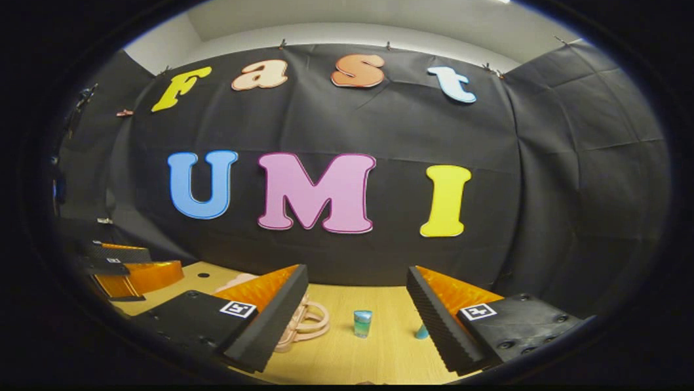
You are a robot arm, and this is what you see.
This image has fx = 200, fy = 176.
Am I right that the small blue-green skin care bottle at column 362, row 323 is closer to the camera than point column 232, row 252, or not?
Yes

At what distance from the camera does point column 358, row 149 appear? I need it in centimetres.
57.5 cm

How far back from the lens is point column 303, row 117? I need it in centimetres.
56.6 cm

If I'm looking through this camera, how far away is point column 404, row 96? I need it in centimetres.
56.1 cm

